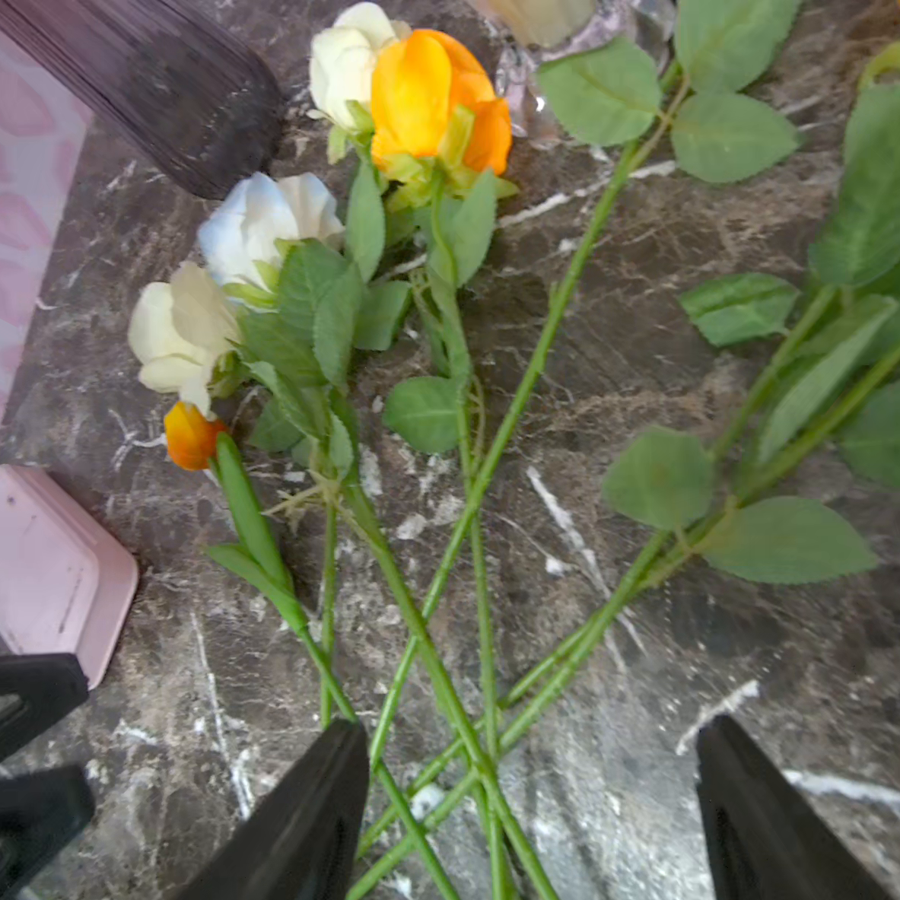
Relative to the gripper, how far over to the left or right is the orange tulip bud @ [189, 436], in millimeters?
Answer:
Roughly 201 millimeters to the left for the orange tulip bud @ [189, 436].
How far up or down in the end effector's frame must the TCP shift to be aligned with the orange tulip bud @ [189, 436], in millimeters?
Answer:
The up/down move of the end effector in its own frame that lines it up with the orange tulip bud @ [189, 436] is 38 millimeters down.
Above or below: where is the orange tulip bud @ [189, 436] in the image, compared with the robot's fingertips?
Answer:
The orange tulip bud @ [189, 436] appears above the robot's fingertips in the image.
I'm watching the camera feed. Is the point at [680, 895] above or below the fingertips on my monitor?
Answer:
The point at [680, 895] appears below the fingertips in the frame.
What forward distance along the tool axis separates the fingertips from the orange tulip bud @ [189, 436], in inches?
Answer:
Roughly 8.4 inches.
